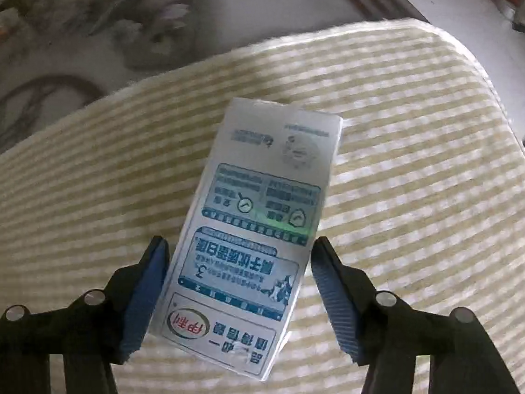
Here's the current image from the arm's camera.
Does the width of the blue-and-white carton exceed 2 centimeters?
a) Yes
b) No
Answer:
a) Yes
